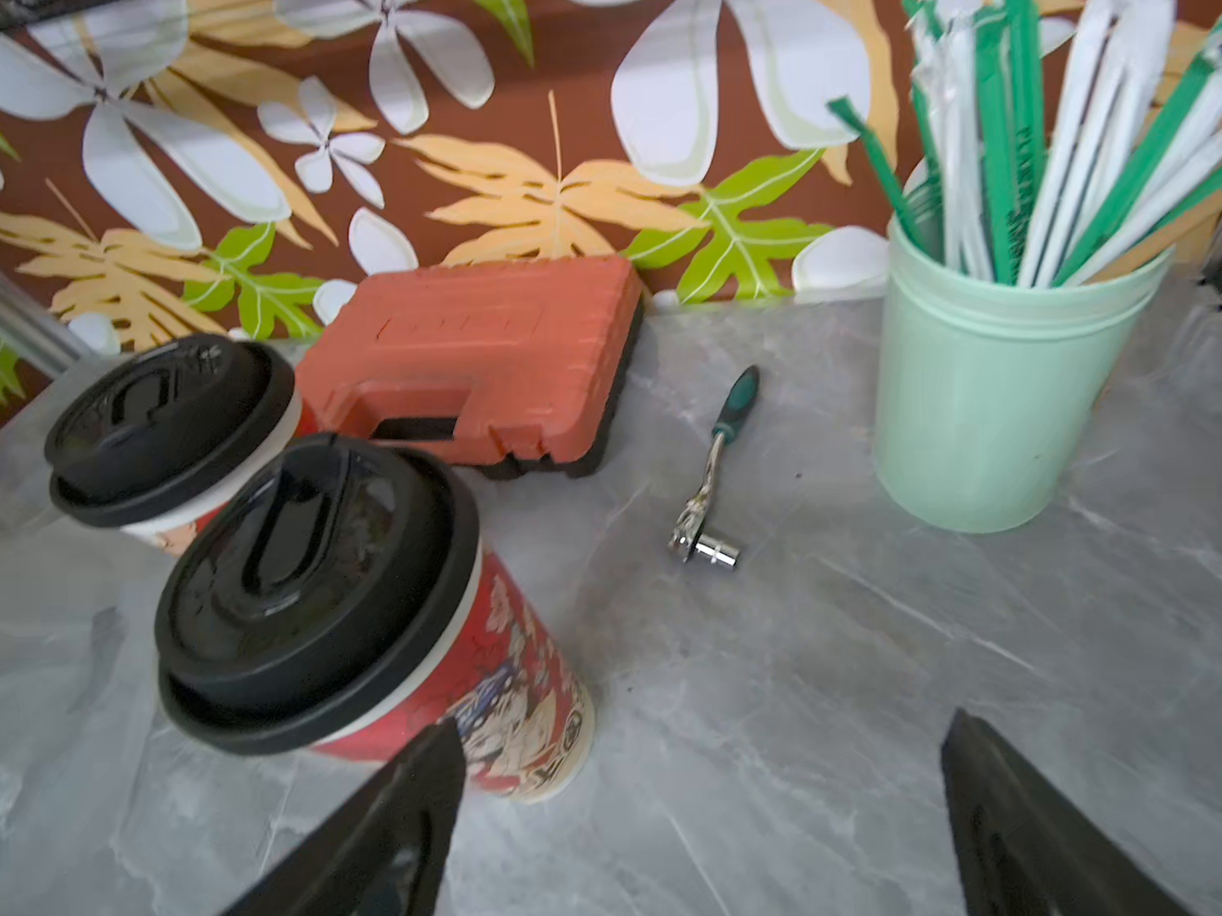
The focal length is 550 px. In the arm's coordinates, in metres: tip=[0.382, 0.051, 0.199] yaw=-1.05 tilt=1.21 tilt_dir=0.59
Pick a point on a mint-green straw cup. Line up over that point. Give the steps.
Mint-green straw cup: pixel (995, 359)
Where the gripper would land: (771, 888)
Offset right in the picture: about 0.114 m
Offset up in the picture: about 0.150 m
Picture right, in the arm's axes = (cos(yaw), sin(yaw)) = (cos(-1.05), sin(-1.05)) = (0.498, -0.867)
Picture up, in the arm's axes = (-sin(yaw), cos(yaw)) = (0.867, 0.498)
Move = offset right * picture right + offset up * picture up = 0.114 * (0.498, -0.867) + 0.150 * (0.867, 0.498) = (0.187, -0.024) m
Goal = tip + move = (0.382, 0.051) + (0.187, -0.024) = (0.569, 0.027) m
Distance to move = sqrt(0.187^2 + (-0.024)^2) = 0.189 m
Lined up already (within 0.02 m)? 0.189 >= 0.02, so no
